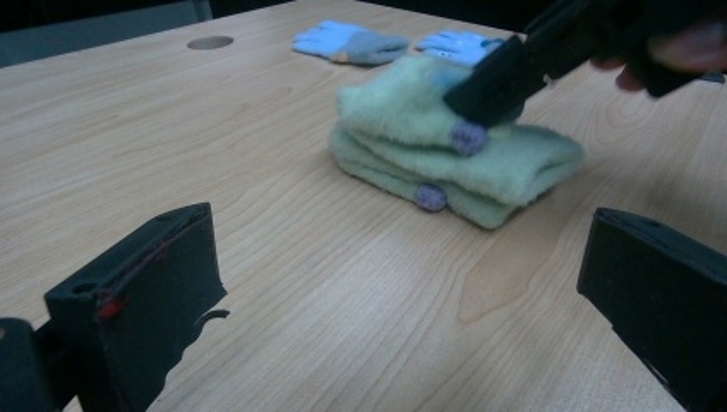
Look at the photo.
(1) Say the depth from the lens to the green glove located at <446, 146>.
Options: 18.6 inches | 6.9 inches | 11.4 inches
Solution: 6.9 inches
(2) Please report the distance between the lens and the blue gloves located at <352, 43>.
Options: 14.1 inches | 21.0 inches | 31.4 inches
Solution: 14.1 inches
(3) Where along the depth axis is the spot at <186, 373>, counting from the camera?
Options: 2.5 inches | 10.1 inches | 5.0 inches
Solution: 5.0 inches
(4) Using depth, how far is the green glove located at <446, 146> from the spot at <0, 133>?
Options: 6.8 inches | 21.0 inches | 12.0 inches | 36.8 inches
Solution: 12.0 inches
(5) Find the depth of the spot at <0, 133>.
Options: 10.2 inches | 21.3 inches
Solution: 10.2 inches
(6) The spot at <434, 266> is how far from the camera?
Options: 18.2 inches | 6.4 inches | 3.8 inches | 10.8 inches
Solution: 6.4 inches
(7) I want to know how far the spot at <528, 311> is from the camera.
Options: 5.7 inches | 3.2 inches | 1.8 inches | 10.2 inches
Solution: 5.7 inches
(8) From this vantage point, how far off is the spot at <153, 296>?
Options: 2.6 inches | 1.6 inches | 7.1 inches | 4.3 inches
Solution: 2.6 inches
